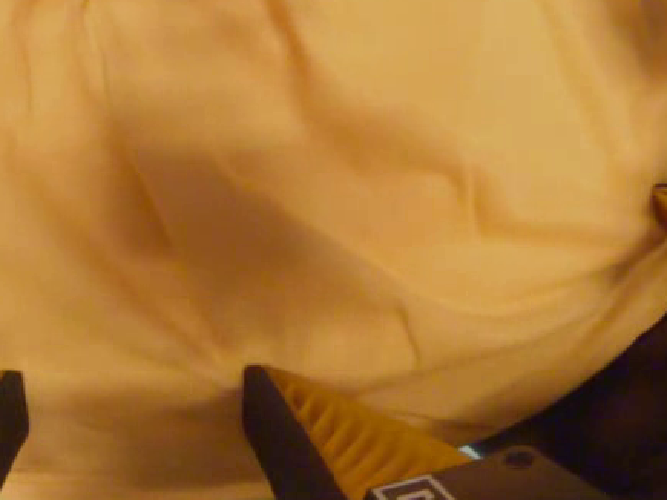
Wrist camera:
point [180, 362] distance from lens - 137 millimetres
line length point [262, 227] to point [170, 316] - 39 millimetres
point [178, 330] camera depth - 136 millimetres
